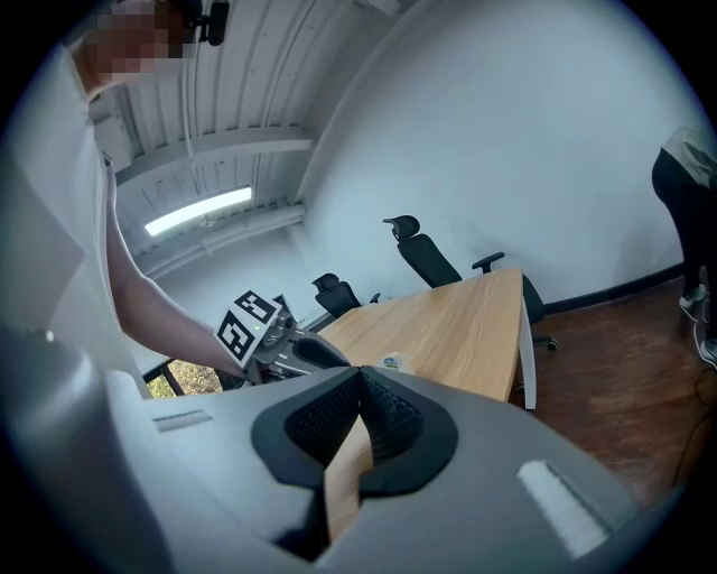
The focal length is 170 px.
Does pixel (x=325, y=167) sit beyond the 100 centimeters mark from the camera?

Yes.

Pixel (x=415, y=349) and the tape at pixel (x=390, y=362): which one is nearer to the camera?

The tape at pixel (x=390, y=362).

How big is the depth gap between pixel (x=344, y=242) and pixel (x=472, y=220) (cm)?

116.6 centimeters.

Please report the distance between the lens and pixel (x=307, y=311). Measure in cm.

303.7 centimeters.

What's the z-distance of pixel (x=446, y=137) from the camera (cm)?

90.2 centimeters.

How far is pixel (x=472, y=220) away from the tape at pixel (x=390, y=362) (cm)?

123.8 centimeters.

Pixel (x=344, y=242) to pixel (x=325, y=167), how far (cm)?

100.4 centimeters.

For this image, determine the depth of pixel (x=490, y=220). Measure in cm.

97.8 centimeters.

